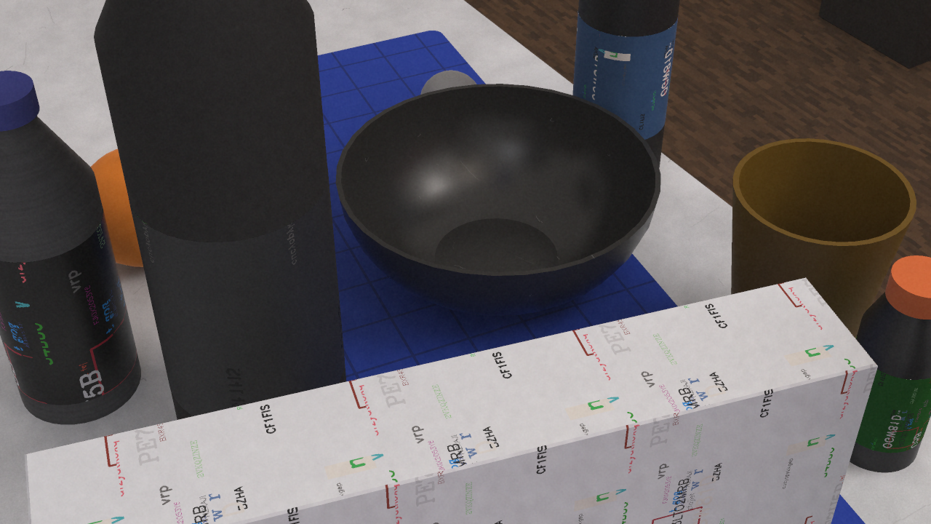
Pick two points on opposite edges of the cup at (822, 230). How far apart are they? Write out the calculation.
Actual span ≈ 8.2 cm
Edges: (732, 199), (894, 255)
Span in the image = √((894 - 732)² + (255 - 199)²) = 171 px
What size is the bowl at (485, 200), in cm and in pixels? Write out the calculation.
Actual span ≈ 17.9 cm
Edges: (340, 200), (657, 200)
Span in the image = 657 - 340 = 317 px
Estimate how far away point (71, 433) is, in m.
0.645
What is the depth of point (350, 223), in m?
0.677
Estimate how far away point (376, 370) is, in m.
0.680
